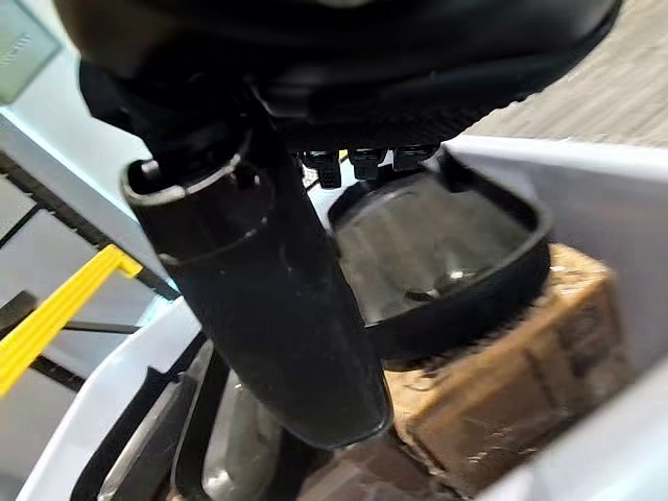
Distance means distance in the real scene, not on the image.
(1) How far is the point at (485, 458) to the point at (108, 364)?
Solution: About 490 millimeters
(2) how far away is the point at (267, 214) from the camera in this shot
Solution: About 59 millimeters
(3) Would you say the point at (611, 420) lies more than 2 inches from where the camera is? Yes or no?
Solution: Yes
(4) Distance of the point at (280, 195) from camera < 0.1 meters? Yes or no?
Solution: Yes
